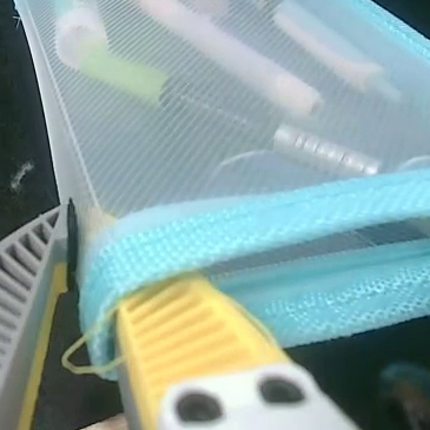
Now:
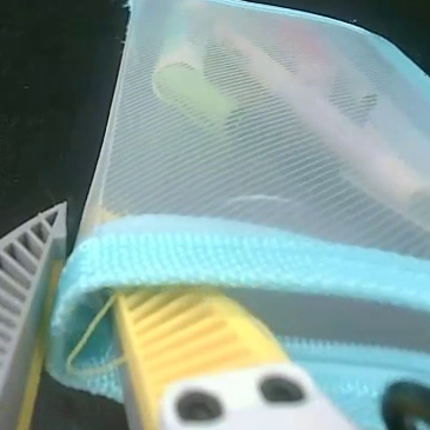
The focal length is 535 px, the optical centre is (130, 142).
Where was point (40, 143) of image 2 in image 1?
out of view
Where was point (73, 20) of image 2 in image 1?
out of view
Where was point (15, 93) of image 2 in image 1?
out of view
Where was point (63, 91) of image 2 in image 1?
out of view
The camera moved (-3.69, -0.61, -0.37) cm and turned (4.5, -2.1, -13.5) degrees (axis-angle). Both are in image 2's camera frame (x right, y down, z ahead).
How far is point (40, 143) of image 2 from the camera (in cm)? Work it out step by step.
Same point in image 1: out of view, so can't triangulate
Depth ≈ 28.0 cm
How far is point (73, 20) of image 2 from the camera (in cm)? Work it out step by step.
Same point in image 1: out of view, so can't triangulate
Depth ≈ 28.8 cm
